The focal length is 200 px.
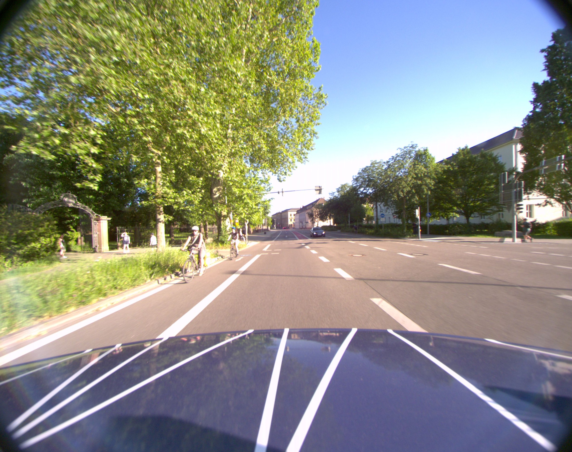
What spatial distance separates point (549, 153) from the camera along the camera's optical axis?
19.9 m

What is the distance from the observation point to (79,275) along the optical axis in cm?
550

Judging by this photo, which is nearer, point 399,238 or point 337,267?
point 337,267

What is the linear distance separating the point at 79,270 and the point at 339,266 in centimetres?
833

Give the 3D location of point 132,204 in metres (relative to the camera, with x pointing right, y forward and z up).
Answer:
(-23.62, 30.69, 3.65)

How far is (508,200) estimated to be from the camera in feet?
54.7

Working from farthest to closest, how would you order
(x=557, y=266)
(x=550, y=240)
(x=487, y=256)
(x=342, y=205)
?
(x=342, y=205)
(x=550, y=240)
(x=487, y=256)
(x=557, y=266)

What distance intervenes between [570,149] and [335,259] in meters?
29.7

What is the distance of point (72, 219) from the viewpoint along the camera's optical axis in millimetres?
22663

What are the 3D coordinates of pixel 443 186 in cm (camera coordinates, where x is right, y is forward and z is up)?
(1987, 2559, 535)

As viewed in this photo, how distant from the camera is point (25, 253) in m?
11.2

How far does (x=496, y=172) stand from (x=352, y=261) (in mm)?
26279

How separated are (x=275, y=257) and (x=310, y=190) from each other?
456 inches

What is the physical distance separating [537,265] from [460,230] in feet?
60.9

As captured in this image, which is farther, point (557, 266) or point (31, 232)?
point (31, 232)

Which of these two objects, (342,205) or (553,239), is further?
(342,205)

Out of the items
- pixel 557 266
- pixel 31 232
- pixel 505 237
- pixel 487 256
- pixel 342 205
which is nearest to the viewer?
pixel 557 266

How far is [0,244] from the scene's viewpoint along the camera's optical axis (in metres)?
10.4

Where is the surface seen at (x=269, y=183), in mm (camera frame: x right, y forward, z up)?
(-1703, 19555, 4398)

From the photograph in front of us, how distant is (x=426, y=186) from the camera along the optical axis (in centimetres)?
2213

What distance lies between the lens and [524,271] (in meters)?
6.80

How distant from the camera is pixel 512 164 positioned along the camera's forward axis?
29638mm

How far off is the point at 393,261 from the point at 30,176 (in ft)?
114
